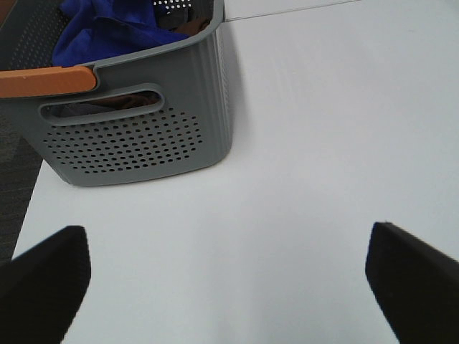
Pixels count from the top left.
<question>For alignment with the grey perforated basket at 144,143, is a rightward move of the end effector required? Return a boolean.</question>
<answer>False</answer>
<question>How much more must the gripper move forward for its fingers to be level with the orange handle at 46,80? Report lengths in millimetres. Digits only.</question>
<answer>211</answer>
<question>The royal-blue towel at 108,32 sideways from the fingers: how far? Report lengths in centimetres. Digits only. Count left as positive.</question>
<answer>+15.8</answer>
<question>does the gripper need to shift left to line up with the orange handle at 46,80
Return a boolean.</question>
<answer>True</answer>
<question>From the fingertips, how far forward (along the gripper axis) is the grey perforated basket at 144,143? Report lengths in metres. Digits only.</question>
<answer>0.276</answer>
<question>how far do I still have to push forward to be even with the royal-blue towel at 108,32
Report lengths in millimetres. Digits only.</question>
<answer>417</answer>
